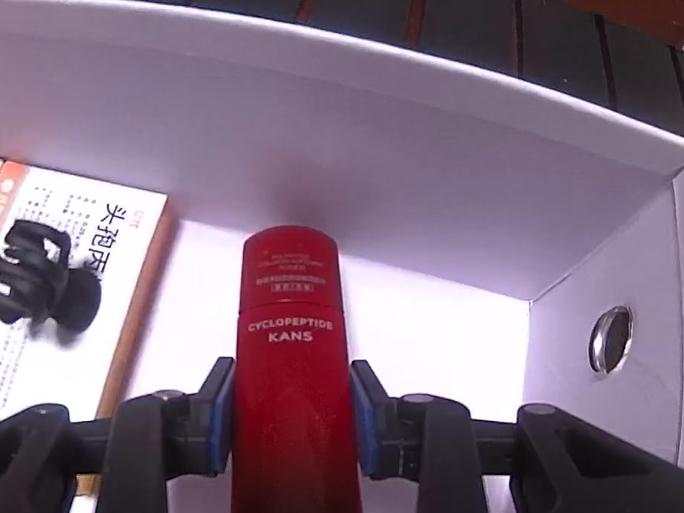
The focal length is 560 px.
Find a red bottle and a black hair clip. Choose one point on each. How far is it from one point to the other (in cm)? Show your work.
Red bottle: pixel (294, 419), depth ~ 11.7 cm
Black hair clip: pixel (41, 284), depth ~ 15.1 cm
Offset across the image ~ 7.8 cm
Depth offset = 15.1 - 11.7 = 3.4 cm
Distance = sqrt(offset across the image**2 + depth offset**2) = sqrt(7.8**2 + 3.4**2) = 8.5 cm
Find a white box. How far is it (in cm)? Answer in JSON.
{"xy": [493, 209], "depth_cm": 15.3}
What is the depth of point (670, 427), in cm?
9.8
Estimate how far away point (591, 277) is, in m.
0.156
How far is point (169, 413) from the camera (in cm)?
9.7
